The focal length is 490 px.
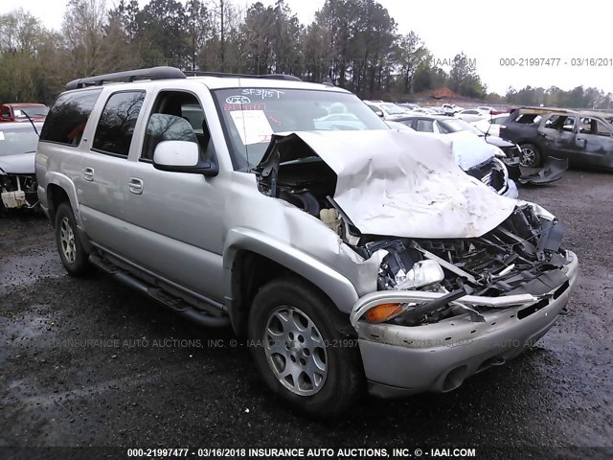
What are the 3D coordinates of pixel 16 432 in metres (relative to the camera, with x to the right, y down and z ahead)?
(-1.66, 1.16, 2.81)

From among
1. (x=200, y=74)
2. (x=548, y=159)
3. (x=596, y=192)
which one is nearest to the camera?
(x=200, y=74)

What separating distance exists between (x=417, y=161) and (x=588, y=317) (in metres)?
2.30

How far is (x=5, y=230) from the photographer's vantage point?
7660 millimetres

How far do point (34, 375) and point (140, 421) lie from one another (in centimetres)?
107

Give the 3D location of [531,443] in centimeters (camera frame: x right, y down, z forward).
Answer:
(123, 116, 267)

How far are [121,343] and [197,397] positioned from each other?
1.07 m

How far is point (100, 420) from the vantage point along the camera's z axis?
9.52 feet

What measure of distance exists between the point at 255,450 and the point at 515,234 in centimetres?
210

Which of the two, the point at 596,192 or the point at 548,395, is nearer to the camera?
the point at 548,395

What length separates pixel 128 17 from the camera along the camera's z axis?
49.6 meters

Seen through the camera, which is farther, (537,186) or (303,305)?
(537,186)

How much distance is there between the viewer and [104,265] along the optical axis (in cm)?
447

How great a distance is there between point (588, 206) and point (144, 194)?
8.59 m

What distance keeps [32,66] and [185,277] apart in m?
38.5

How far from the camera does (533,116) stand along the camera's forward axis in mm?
14109

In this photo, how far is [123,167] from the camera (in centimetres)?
393

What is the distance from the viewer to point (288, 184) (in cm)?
292

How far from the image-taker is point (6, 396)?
3.18m

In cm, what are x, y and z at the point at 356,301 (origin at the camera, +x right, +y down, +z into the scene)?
(24, 34, 235)

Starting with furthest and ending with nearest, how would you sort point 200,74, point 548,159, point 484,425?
point 548,159 > point 200,74 > point 484,425

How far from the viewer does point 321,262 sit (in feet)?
8.17
